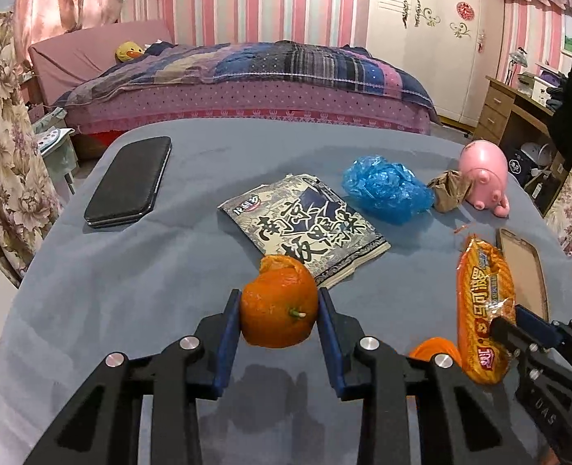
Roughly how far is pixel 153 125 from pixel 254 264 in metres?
0.323

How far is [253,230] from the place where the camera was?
191 millimetres

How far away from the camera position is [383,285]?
0.579 ft

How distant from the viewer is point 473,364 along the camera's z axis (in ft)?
0.395

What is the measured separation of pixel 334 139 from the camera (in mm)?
321

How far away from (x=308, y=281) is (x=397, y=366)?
5.6 centimetres

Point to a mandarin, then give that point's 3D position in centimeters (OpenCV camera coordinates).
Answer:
(279, 314), at (-0.3, 3.2, 9.7)

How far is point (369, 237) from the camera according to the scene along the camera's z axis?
200mm

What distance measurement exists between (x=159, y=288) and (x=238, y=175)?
0.463 ft

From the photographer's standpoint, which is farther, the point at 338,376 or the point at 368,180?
the point at 368,180

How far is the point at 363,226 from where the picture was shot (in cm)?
20.6

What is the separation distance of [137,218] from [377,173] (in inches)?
8.80

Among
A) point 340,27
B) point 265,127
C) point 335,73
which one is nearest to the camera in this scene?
point 265,127

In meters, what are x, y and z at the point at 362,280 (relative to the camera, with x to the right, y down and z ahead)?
(0.057, 0.035, 0.179)

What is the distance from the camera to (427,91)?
198.5cm

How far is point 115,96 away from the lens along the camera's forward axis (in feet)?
3.129

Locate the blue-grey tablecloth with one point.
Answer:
(115,301)

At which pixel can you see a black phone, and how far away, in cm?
[129,182], 23.3 cm

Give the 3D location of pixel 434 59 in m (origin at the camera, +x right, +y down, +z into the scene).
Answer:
(1.479, -1.704, 1.731)

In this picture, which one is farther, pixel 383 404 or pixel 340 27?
pixel 340 27
